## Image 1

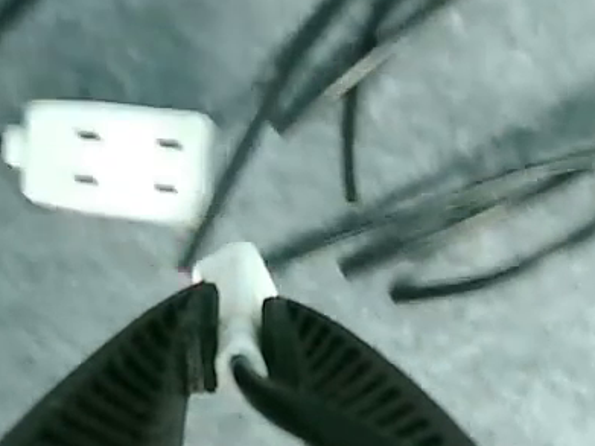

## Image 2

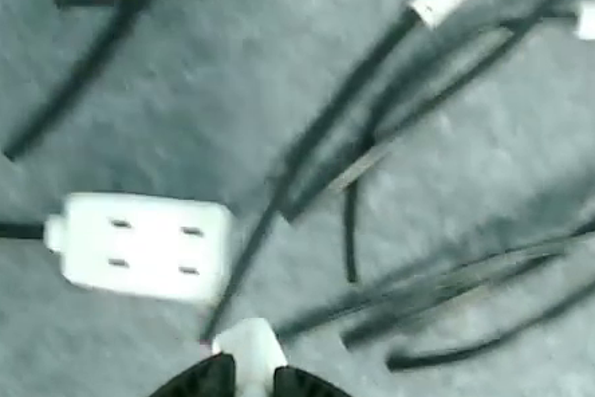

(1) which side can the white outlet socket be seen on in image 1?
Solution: left
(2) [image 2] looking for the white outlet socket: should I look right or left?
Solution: left
